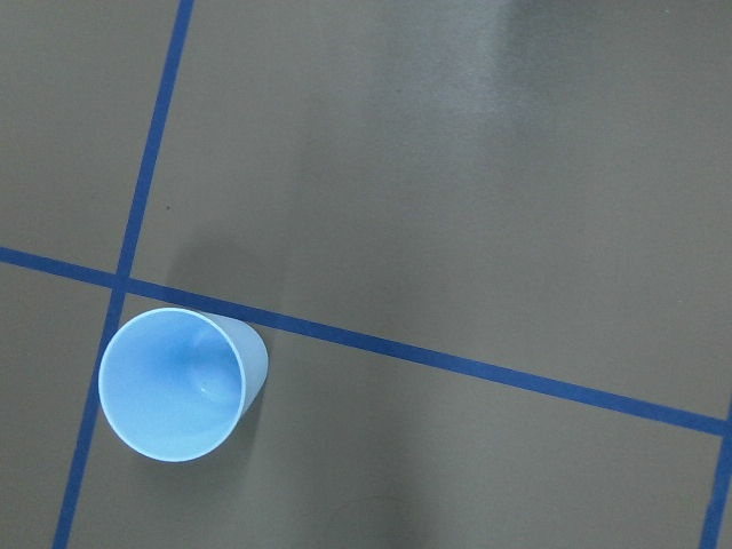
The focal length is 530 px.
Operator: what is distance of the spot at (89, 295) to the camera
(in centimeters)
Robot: approximately 35.5 centimeters
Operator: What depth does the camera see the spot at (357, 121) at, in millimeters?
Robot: approximately 342 millimeters
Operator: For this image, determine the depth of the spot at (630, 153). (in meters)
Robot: approximately 0.328 meters
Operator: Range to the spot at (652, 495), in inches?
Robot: approximately 12.7 inches
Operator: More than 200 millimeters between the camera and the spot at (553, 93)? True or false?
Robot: true
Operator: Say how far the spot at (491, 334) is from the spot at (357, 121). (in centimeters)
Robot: approximately 16.1 centimeters
